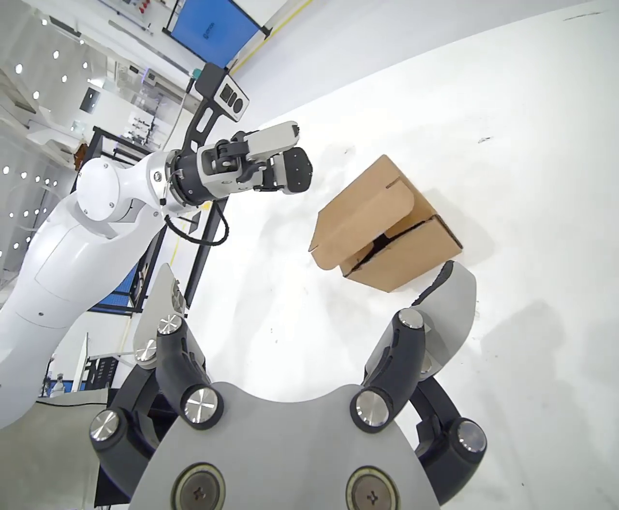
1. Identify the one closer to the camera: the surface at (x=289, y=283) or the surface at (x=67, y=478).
The surface at (x=289, y=283).
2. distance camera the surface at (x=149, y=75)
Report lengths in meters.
2.96m.
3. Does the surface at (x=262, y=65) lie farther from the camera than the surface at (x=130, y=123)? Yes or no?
No.
